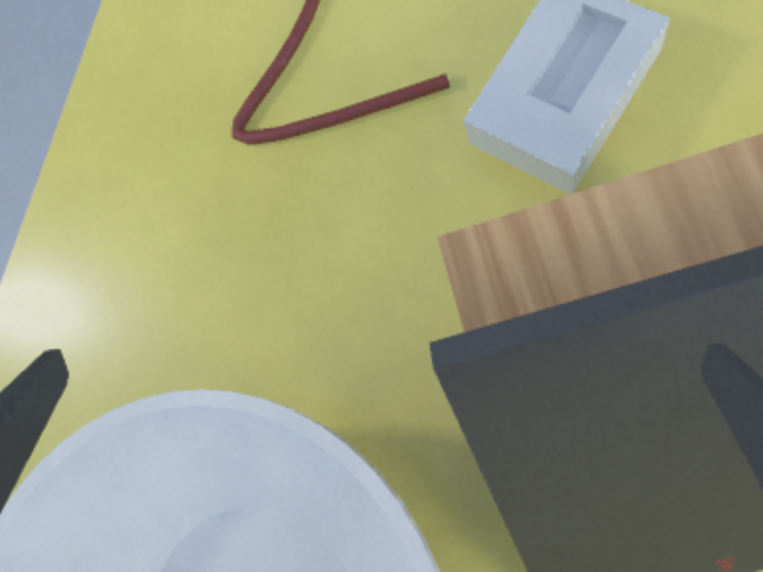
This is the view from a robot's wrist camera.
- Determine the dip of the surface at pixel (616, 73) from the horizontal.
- about 0°
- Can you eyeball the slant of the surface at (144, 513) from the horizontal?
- about 38°
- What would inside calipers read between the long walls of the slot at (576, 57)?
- about 0.7 inches
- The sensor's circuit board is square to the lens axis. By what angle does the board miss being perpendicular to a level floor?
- about 72°
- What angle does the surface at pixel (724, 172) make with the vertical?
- about 90°
